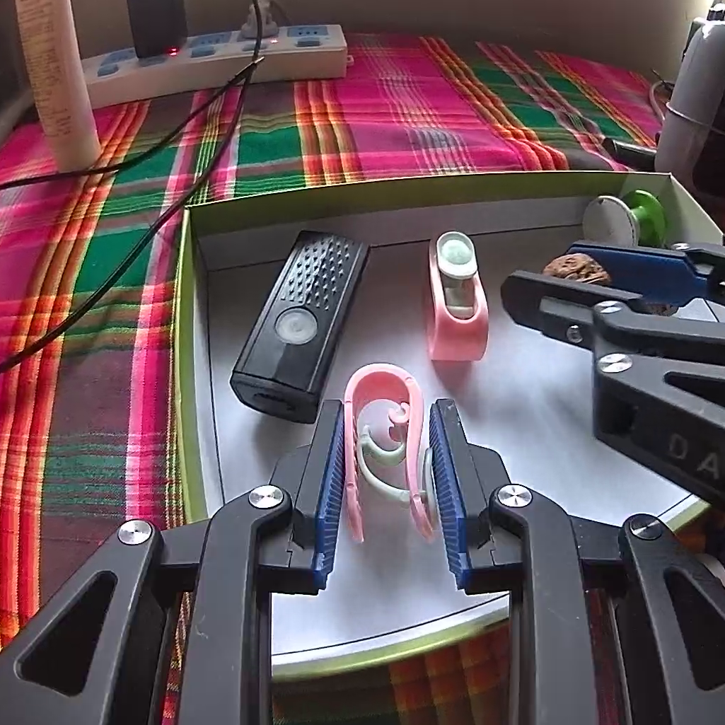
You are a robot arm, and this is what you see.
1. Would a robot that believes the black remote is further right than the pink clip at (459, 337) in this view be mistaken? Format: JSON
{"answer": "yes"}
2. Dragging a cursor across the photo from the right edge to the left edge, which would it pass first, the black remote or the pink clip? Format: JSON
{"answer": "the pink clip"}
